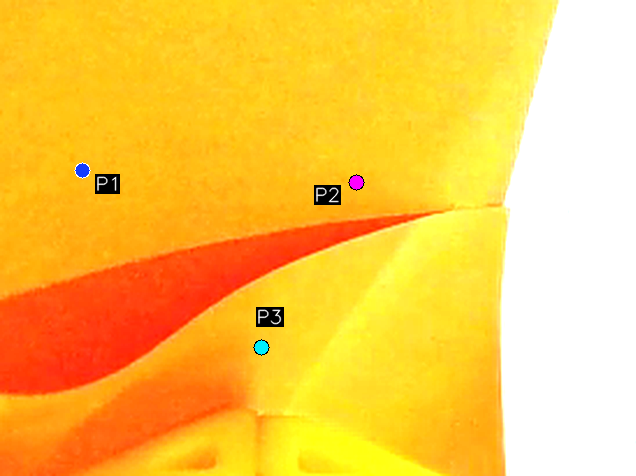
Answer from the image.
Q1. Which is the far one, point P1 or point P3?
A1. point P3

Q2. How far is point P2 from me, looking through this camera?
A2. 9.8cm

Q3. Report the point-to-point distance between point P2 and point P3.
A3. 2.0cm

